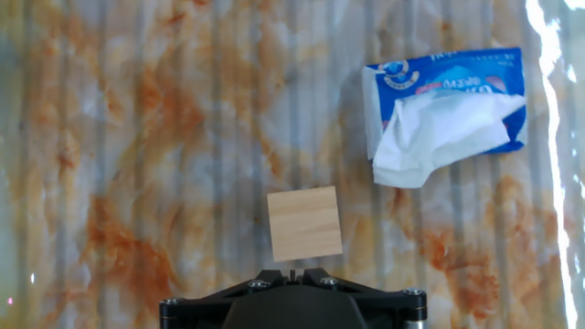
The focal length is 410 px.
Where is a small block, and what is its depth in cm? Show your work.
Pixel: (305, 231)
Opposite edges: (300, 190), (308, 257)
Span in pixels = √((308 - 300)² + (257 - 190)²) = 67 px
True span ≈ 5.8 cm
Depth = focal length · true span / span in pixels = 410 · 5.8 / 67 = 35.5 cm
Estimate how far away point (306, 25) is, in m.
0.433
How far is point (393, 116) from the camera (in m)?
0.379
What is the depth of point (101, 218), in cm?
42.1
